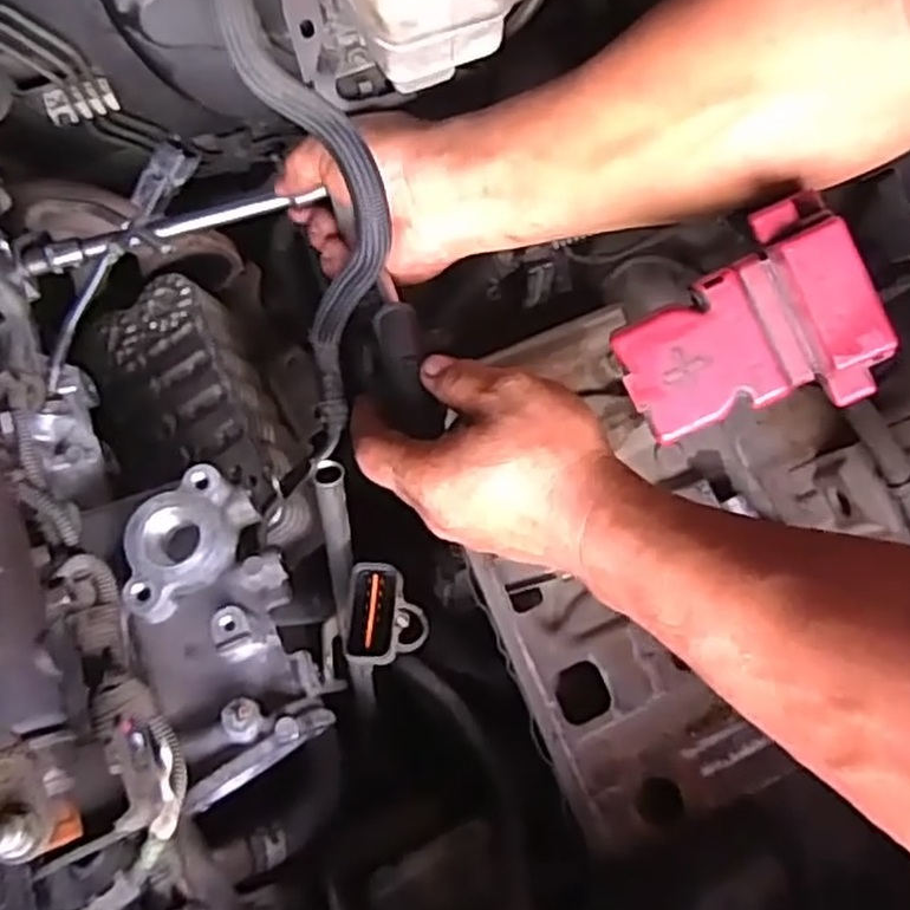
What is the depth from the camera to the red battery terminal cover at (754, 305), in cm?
33.8
